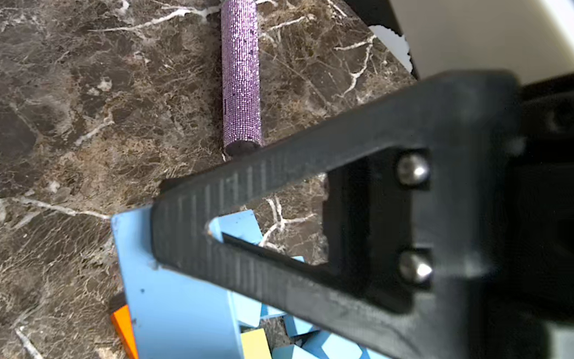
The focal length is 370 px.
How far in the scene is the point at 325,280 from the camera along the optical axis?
0.101 meters

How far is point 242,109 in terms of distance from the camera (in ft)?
1.171

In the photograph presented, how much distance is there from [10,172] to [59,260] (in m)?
0.075

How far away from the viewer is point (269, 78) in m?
0.458

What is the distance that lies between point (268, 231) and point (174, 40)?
220mm

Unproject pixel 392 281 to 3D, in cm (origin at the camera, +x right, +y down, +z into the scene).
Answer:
(2.4, 2.4, 10.0)

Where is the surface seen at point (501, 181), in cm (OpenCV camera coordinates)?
(4.5, 0.1, 9.5)

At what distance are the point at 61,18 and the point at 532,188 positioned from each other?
0.381 meters

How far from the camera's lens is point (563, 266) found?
0.086 m

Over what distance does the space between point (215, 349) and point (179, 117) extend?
0.289 metres

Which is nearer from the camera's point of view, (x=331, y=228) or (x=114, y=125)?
(x=331, y=228)

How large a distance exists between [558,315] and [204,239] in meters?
0.072

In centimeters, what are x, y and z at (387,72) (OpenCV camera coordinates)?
(14.1, -15.0, 61.6)

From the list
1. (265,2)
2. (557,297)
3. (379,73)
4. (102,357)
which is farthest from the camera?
(379,73)

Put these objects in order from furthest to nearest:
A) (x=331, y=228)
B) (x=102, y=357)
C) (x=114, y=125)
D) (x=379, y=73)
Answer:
(x=379, y=73)
(x=114, y=125)
(x=102, y=357)
(x=331, y=228)

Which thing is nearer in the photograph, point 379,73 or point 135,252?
point 135,252

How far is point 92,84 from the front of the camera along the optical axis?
12.24 inches

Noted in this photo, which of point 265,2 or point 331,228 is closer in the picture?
point 331,228

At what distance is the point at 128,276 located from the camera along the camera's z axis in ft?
0.296

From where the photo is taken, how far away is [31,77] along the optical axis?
278 millimetres

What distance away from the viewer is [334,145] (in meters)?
0.092

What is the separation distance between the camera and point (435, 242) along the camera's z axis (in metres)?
0.093
